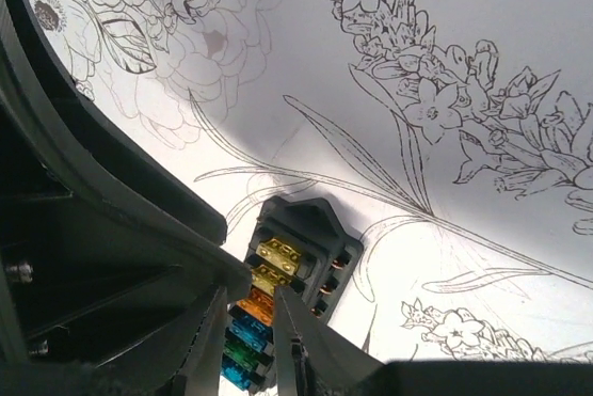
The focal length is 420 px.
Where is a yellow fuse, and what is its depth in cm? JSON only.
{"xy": [274, 251], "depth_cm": 18.2}
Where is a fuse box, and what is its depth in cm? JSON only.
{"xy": [302, 251], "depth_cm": 18.2}
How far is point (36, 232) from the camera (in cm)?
10.7
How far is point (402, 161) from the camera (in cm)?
17.1
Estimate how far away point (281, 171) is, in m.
0.203
